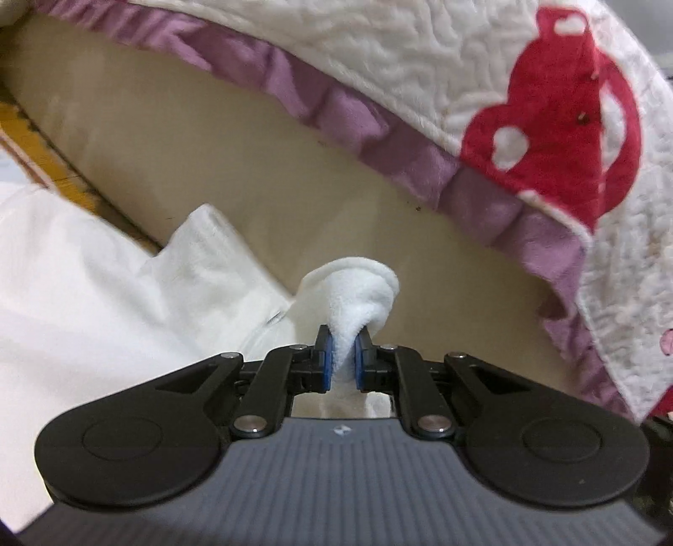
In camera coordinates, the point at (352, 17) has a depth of 0.183 m.
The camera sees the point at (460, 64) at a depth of 0.195 m.
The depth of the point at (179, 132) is 0.236 m.
